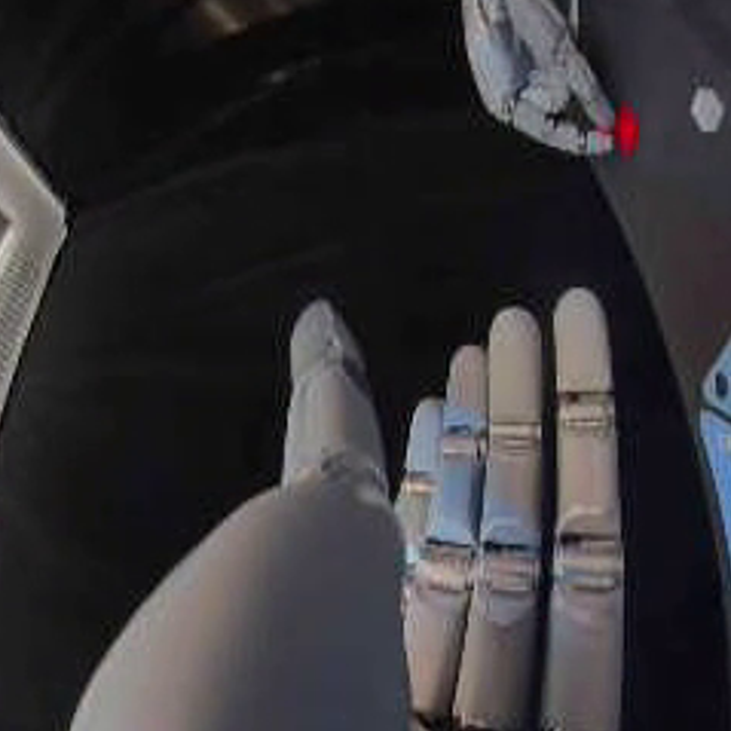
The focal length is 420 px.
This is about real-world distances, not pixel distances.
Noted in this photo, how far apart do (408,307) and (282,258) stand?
0.29 meters

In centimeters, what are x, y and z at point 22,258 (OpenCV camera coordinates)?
(-112.2, -34.8, 109.6)

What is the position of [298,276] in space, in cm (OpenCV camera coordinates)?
(-13.2, -14.4, 83.1)

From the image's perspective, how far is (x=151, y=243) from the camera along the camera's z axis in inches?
40.49

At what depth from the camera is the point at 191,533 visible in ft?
2.12

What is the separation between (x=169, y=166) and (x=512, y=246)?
1016 mm

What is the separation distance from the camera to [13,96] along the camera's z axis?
1.05 metres

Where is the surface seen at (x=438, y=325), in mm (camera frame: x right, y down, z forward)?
(124, -55, 708)

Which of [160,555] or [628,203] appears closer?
[628,203]

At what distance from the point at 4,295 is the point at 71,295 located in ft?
0.90

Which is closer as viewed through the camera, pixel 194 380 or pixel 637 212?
pixel 637 212

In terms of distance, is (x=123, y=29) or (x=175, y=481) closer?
(x=175, y=481)

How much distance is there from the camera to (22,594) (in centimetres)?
66.9

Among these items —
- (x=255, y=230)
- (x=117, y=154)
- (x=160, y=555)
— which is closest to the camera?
(x=160, y=555)

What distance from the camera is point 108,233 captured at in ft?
3.70

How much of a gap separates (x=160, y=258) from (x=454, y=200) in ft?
2.35

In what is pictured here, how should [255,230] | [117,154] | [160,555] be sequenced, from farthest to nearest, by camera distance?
[117,154], [255,230], [160,555]

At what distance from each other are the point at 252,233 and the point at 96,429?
1.652 feet

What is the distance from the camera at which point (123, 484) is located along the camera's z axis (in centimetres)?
72.1

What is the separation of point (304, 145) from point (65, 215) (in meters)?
0.96

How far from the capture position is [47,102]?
1.11m

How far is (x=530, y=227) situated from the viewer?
74.0 cm

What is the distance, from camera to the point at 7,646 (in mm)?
623
